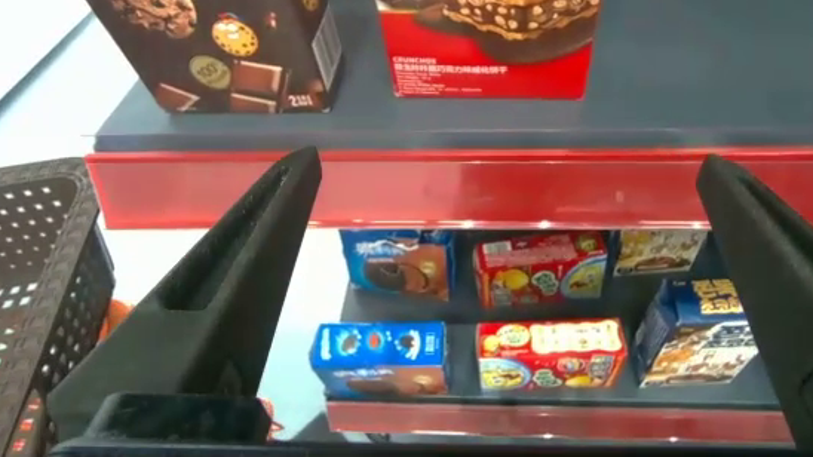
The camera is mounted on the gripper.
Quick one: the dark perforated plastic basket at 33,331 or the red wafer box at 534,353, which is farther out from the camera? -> red wafer box
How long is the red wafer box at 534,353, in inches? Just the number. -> 5.5
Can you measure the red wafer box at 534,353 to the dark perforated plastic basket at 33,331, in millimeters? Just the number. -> 364
